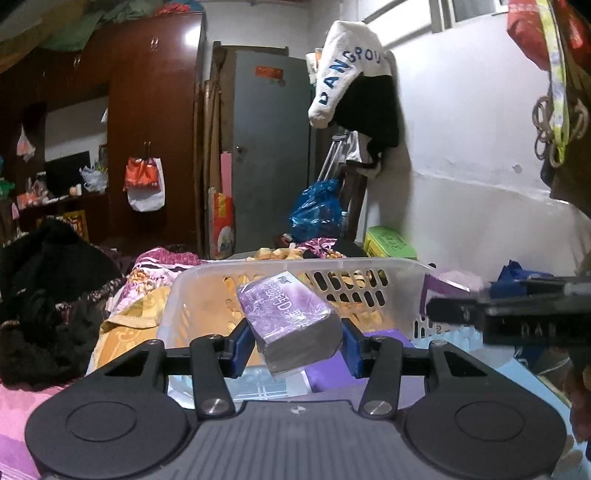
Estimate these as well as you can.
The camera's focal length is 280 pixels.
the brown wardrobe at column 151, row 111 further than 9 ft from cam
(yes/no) No
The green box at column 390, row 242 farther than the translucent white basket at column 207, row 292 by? ~3.1 ft
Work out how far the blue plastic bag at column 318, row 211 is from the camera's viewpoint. ~5.1 ft
